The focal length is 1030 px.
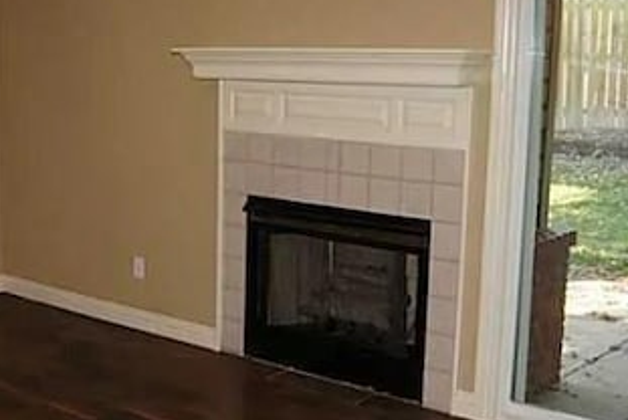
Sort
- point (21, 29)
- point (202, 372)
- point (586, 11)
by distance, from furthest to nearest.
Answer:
1. point (21, 29)
2. point (202, 372)
3. point (586, 11)

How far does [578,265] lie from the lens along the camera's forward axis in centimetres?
421

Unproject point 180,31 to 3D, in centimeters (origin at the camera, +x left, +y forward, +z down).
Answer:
(66, 508, -89)

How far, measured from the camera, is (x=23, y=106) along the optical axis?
19.2ft

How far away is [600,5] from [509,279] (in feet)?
3.65

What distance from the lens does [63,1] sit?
18.2ft

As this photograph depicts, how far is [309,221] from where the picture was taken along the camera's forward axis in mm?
4729

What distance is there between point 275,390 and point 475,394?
863 mm

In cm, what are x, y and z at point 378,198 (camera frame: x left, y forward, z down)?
(-28, 446, -5)

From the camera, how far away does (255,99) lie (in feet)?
15.7

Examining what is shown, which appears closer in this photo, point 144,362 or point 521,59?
point 521,59

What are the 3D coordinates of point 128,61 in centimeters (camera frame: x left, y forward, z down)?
(97, 532, -78)

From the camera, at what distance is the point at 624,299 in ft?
13.5

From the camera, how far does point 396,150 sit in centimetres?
437

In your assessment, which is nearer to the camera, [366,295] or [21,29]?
[366,295]

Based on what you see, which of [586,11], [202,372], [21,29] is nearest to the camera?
[586,11]

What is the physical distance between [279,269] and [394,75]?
47.1 inches

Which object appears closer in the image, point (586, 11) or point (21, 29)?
point (586, 11)

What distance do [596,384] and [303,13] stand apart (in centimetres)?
201

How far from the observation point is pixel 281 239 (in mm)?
4908

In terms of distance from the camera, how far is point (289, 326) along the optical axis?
15.9 feet

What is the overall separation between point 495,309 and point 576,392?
453mm

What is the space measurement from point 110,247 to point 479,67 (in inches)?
94.7
